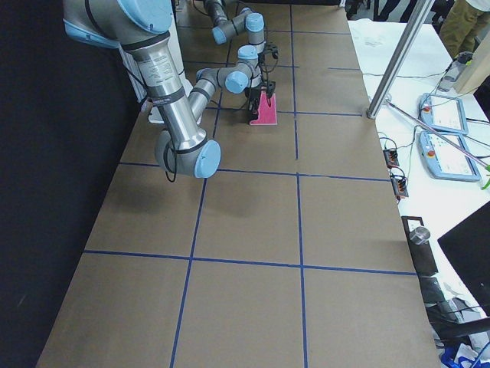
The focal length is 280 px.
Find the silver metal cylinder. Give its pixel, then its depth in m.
(419, 235), 1.089 m
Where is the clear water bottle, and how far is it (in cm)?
(449, 83), 164.5 cm
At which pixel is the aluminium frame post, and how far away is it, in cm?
(397, 64), 117.6 cm
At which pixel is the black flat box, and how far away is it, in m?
(423, 258), 1.062 m
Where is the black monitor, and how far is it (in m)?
(466, 247), 0.883 m
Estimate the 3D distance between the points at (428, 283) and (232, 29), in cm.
132.6
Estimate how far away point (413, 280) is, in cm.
97.6
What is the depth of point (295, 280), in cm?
98.0
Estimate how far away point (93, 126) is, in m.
1.201
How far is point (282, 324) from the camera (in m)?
0.902
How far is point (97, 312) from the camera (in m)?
0.923
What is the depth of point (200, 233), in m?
1.083
